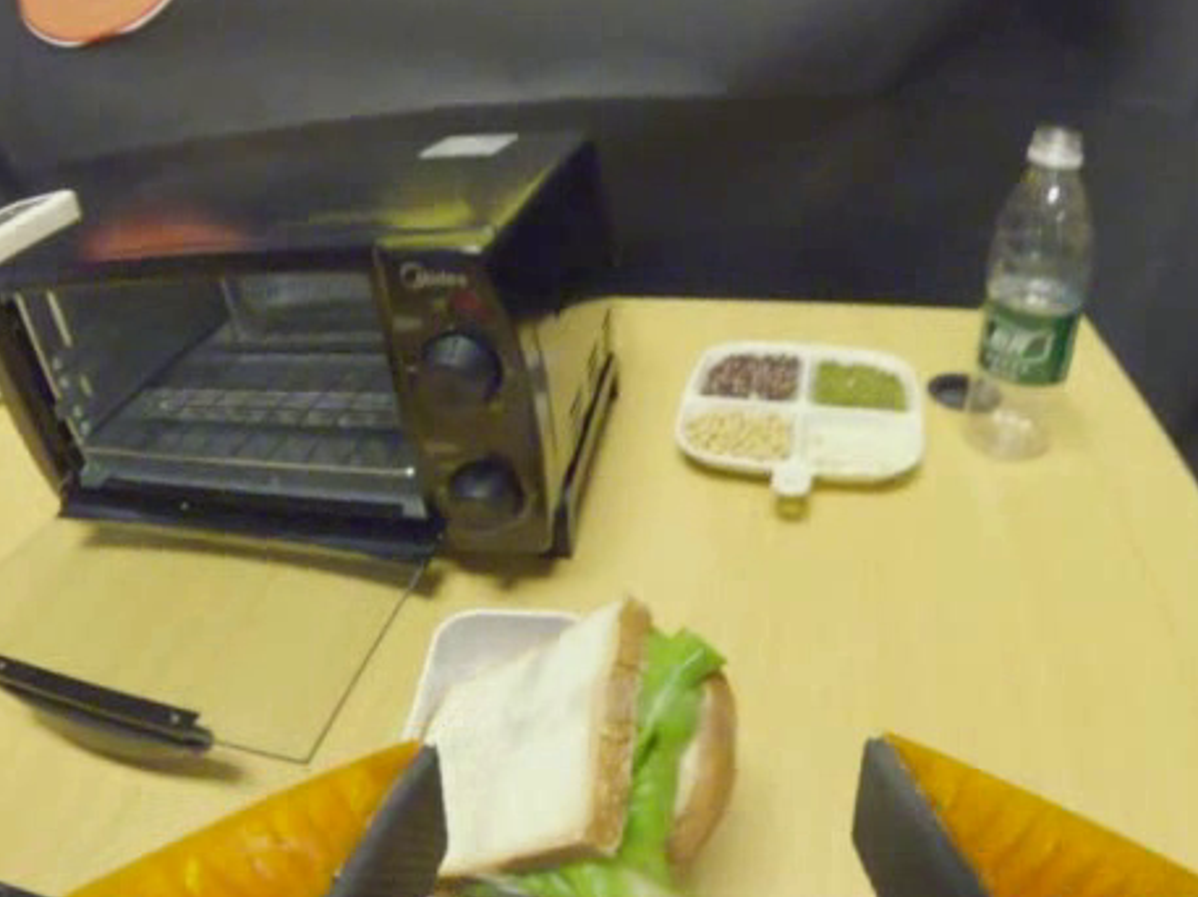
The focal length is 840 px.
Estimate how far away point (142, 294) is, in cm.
51.4
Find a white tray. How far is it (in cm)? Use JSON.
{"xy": [846, 443], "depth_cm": 50.4}
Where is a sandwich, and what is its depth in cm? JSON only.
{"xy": [579, 736], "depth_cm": 22.1}
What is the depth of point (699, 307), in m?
0.709
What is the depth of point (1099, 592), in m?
0.387
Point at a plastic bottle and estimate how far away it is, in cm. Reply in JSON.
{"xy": [1044, 234], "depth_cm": 42.0}
